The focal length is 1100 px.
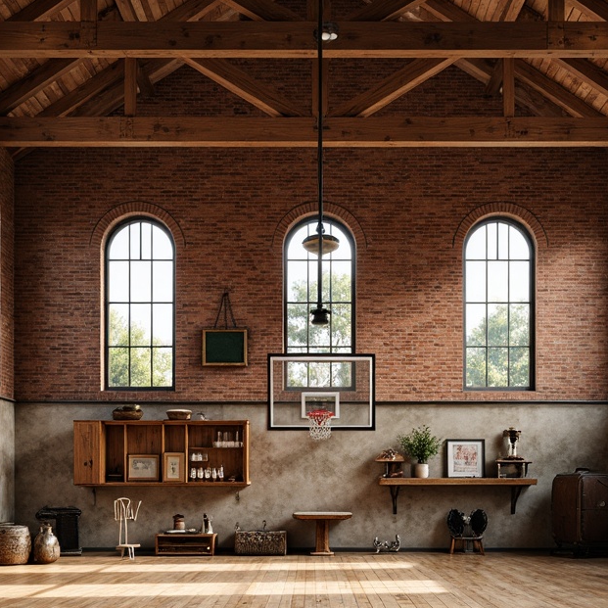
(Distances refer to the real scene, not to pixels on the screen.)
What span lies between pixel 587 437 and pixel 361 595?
20.3ft

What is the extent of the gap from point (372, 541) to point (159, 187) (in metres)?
5.69

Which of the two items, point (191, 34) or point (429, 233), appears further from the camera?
point (429, 233)

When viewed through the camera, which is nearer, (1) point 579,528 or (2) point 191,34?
(2) point 191,34

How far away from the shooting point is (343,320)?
50.4 feet

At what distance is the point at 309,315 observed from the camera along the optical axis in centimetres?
1531

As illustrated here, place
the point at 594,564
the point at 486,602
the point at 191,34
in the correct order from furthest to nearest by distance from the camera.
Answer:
the point at 594,564 → the point at 191,34 → the point at 486,602

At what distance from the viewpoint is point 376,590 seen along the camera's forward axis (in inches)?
411

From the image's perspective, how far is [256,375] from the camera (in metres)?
15.2

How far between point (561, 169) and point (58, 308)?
7.31 m

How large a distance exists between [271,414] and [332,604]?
229 inches

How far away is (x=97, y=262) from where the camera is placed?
1534cm

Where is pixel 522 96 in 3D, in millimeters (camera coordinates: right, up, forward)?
(3093, 2940, 15534)

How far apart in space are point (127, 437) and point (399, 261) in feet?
14.5

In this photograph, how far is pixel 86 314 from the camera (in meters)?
15.3

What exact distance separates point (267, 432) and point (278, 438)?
6.6 inches

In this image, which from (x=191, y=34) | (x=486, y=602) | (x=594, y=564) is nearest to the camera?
(x=486, y=602)

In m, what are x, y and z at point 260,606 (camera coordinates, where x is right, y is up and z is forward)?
(-0.36, -2.53, 9.28)

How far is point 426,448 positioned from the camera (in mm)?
14780

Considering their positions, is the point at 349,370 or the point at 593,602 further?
the point at 349,370

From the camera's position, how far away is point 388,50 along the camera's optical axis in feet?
36.4

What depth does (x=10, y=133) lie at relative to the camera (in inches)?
541

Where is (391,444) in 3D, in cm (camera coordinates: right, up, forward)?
(119, -192, 1509)
